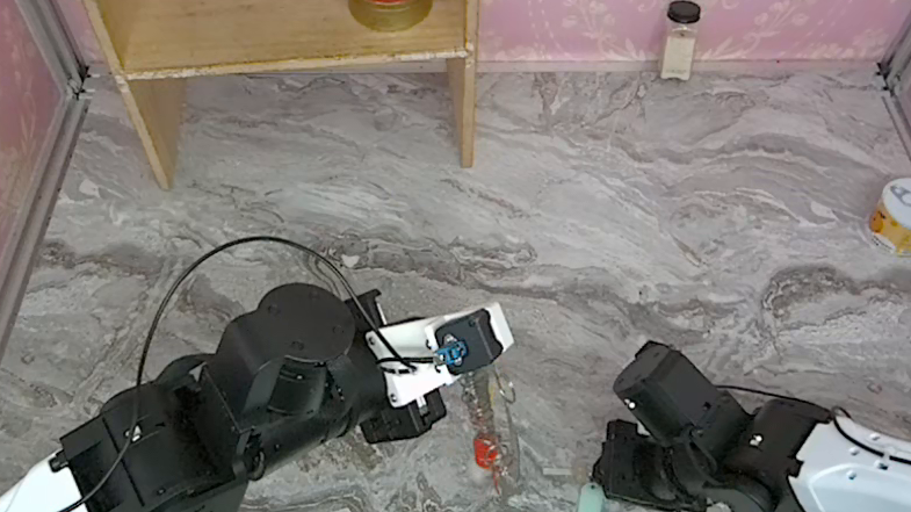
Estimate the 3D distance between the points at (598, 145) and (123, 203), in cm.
61.8
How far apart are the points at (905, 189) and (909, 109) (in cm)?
28.5
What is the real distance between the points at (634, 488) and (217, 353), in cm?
44.5
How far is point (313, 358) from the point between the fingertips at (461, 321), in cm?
21.4
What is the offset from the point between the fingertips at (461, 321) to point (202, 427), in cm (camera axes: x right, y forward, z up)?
-15.7, -15.3, -3.3
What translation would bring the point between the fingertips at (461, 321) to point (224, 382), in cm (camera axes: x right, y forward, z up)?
-13.7, -18.3, 0.2
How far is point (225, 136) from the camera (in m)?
1.159
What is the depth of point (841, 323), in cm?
97.7
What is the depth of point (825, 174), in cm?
111.4
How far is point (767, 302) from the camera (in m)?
0.992
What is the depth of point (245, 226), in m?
1.063
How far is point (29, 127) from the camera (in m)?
1.175
